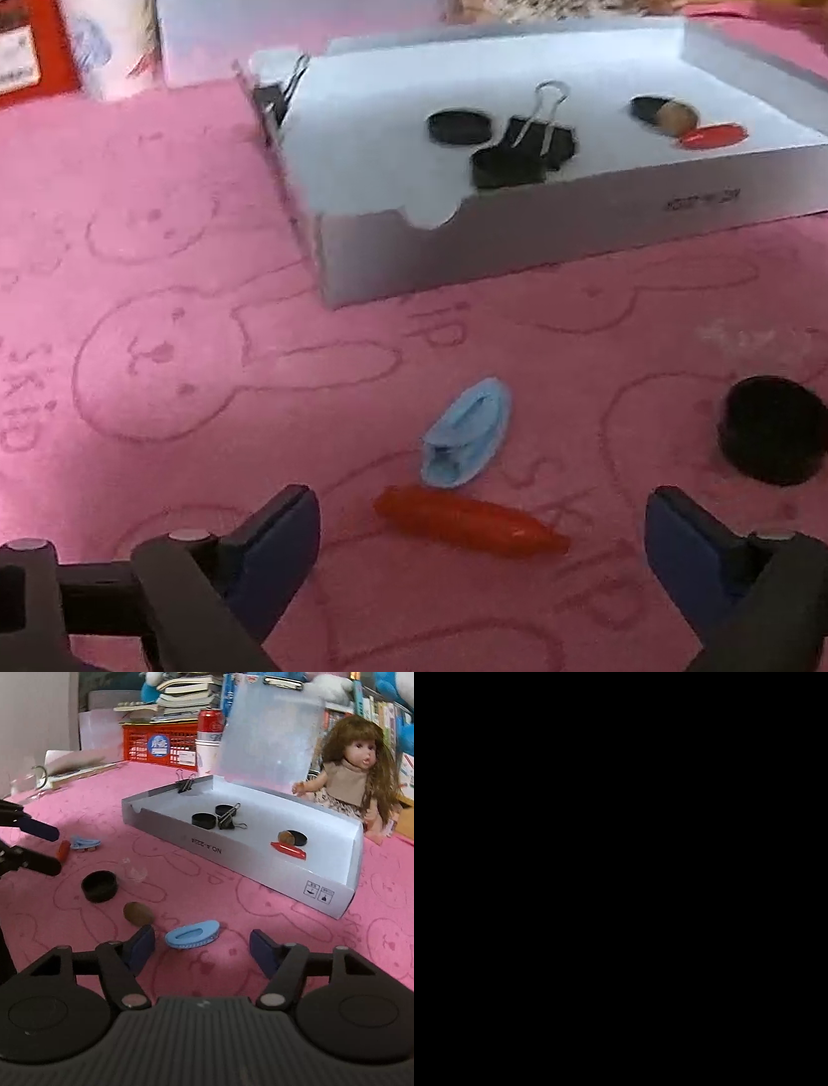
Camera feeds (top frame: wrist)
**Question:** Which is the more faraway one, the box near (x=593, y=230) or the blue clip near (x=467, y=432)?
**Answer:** The box is farther.

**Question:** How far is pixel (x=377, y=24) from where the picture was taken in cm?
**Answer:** 49.7 cm, roughly.

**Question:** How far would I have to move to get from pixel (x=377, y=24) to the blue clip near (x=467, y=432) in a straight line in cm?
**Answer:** Roughly 39.7 cm in a straight line.

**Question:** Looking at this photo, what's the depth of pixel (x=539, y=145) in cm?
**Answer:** It's about 32.8 cm away.

